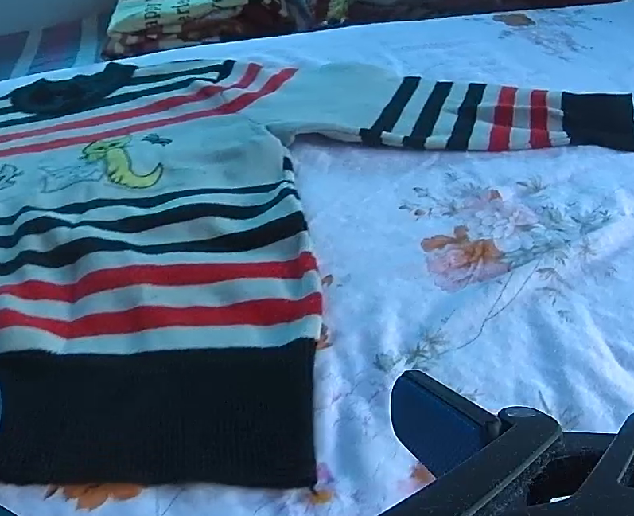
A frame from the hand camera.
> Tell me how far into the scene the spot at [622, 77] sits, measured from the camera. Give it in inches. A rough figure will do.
Around 24 inches
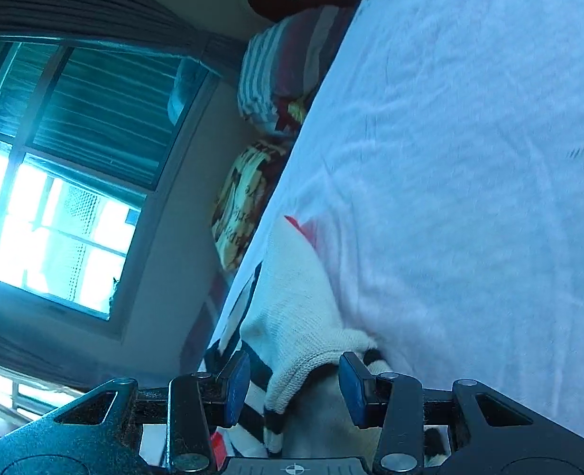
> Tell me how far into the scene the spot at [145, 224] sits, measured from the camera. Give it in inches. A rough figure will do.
Around 69 inches
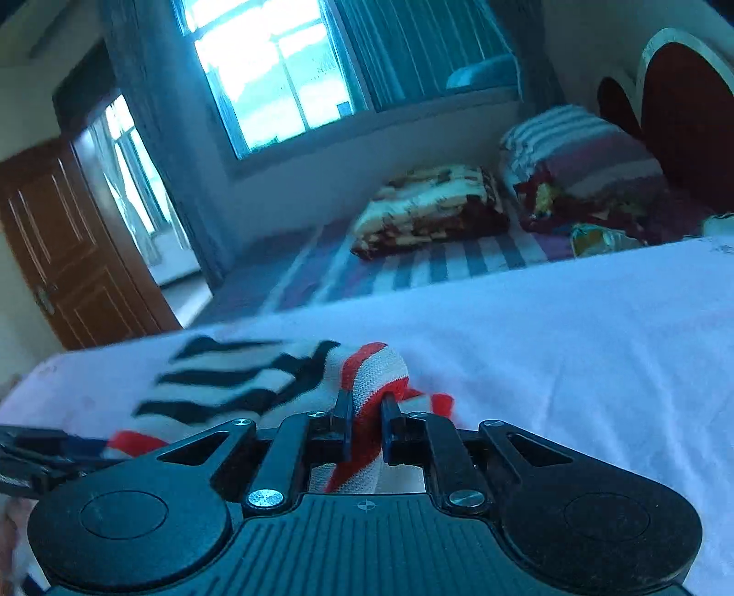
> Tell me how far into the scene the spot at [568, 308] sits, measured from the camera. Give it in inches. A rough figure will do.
Around 9 inches
